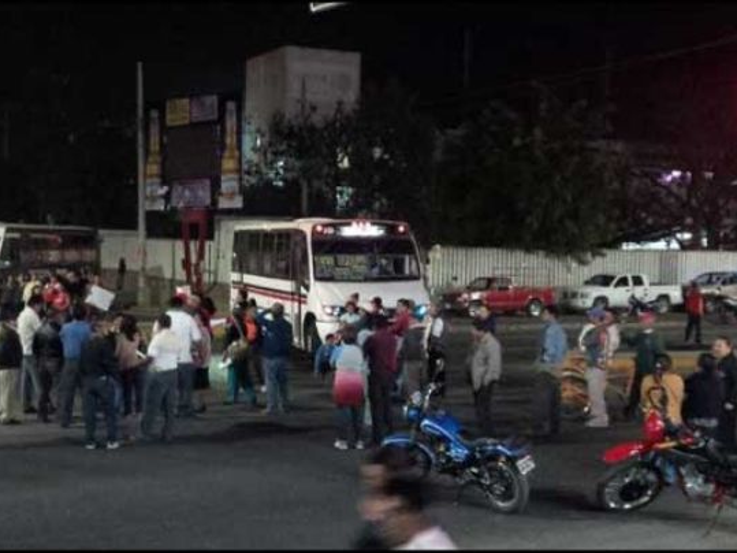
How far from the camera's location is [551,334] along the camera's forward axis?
44.4ft

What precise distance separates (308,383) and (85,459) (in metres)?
7.46

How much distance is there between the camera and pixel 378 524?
13.2 feet

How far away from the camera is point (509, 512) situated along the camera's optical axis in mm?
8852

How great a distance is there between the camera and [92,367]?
1161cm

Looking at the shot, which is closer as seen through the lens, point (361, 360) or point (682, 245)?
point (361, 360)

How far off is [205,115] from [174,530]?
35558 millimetres

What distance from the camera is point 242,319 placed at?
51.8 ft

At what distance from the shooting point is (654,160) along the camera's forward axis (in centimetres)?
5165

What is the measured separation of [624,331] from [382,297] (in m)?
11.1

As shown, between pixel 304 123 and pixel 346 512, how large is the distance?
30.0 m

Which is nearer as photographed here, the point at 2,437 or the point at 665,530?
the point at 665,530

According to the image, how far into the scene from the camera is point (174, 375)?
12.3 metres

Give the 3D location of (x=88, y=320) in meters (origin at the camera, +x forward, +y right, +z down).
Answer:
(13.09, -3.40, 0.54)

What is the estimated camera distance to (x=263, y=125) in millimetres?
43448

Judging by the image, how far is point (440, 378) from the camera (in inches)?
599

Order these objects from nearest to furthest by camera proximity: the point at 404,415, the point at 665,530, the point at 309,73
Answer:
the point at 665,530 → the point at 404,415 → the point at 309,73

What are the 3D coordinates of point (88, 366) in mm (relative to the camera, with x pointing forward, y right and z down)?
(11609, -3016, 964)

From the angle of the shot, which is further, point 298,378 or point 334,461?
point 298,378

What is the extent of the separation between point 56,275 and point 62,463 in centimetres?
1495

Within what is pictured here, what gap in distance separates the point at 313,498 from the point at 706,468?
10.6ft

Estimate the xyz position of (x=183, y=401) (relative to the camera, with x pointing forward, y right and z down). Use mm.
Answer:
(14094, -2409, 1632)

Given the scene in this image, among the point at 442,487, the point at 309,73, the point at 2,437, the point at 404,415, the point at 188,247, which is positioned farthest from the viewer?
the point at 309,73
